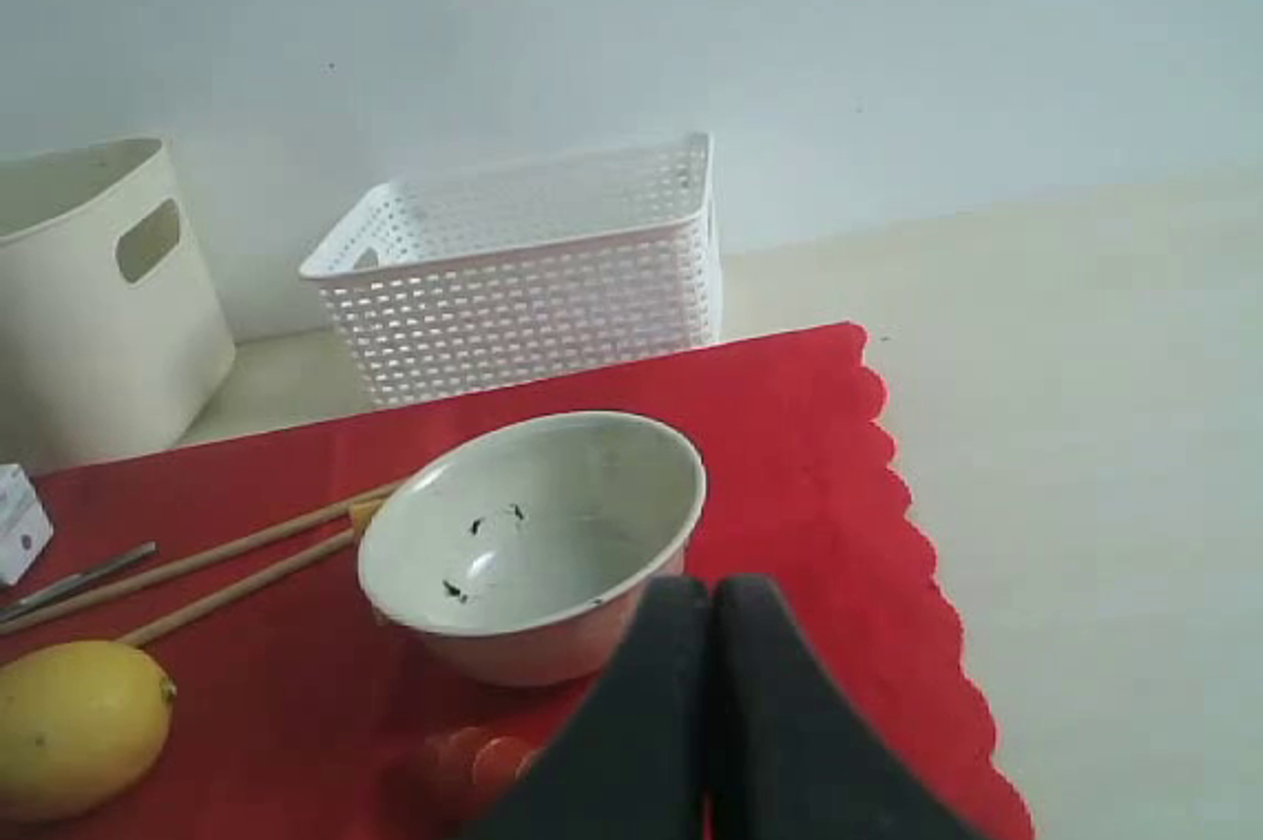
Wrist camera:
Does a 0.11 meters opening suffice to grasp the basket at (518, 273) across its width? Answer yes or no.
=> no
Need depth of the basket at (518, 273) from the camera. Use metres.
=> 0.545 meters
